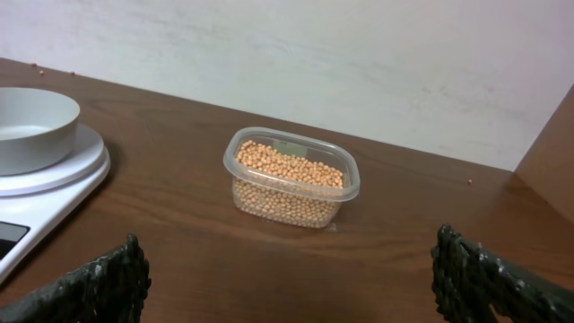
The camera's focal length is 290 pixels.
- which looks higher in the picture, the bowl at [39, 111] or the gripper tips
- In the picture, the bowl at [39, 111] appears higher than the gripper tips.
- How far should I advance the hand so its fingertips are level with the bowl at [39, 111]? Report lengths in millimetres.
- It's 250 mm.
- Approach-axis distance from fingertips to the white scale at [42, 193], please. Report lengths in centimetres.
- Approx. 17.1 cm.
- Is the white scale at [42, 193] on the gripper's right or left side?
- Confirmed: left.
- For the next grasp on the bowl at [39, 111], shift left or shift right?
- Left, judging by the image.
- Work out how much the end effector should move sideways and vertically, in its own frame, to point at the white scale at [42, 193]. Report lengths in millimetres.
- The gripper should go 239 mm left and 77 mm down.
